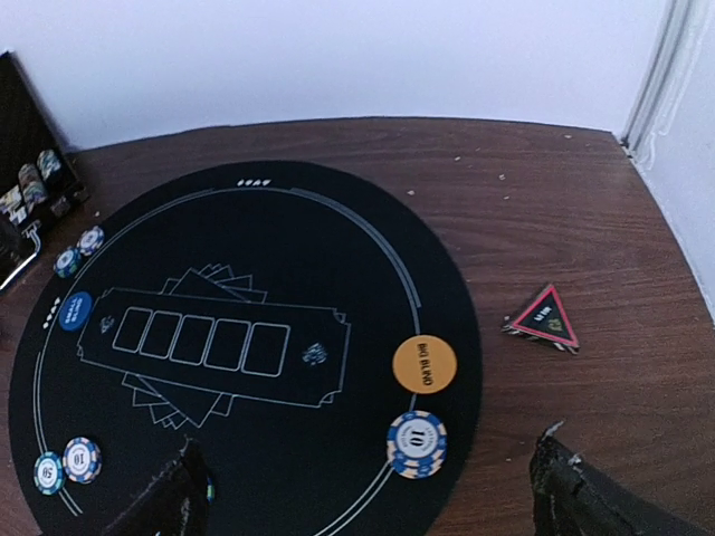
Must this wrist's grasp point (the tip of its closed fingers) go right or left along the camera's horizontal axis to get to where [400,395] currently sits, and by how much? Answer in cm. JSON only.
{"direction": "right", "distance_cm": 2.6}

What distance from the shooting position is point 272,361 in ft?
0.96

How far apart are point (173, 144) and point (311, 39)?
25.7 centimetres

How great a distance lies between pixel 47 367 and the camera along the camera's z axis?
288 millimetres

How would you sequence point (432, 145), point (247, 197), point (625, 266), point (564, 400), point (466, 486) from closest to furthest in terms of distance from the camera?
point (466, 486), point (564, 400), point (625, 266), point (247, 197), point (432, 145)

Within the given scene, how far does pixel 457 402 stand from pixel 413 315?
8.2 centimetres

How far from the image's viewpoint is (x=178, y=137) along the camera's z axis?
0.52 meters

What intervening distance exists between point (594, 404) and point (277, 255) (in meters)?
0.31

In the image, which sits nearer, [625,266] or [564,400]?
[564,400]

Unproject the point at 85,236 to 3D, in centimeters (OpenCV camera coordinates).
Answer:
(-34.7, -3.6, 38.7)

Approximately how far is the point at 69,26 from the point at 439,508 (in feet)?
2.39

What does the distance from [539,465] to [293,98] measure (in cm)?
51.8

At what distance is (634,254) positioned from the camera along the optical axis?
1.106 ft

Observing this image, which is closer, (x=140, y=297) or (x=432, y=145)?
(x=140, y=297)

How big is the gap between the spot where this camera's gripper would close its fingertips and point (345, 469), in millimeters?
172

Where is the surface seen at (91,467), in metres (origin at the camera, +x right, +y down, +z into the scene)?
(-0.222, 0.165, 0.224)

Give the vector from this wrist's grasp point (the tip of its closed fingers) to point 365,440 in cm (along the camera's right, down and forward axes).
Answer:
(0.1, 7.0, 15.9)

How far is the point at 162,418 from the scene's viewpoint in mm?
263

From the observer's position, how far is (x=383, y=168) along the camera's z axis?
431 mm

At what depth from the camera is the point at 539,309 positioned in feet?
0.97

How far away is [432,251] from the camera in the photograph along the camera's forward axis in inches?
13.77

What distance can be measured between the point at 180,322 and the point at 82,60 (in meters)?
0.47

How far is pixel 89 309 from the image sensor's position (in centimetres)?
32.6

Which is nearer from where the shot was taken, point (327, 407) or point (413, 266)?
point (327, 407)

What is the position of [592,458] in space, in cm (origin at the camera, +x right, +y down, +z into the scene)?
(17.5, 14.7, 22.6)

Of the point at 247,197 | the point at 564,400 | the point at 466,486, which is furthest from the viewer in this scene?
the point at 247,197

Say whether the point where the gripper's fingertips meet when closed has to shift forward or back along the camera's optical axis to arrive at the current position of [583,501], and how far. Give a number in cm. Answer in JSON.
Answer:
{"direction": "back", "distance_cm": 2.9}
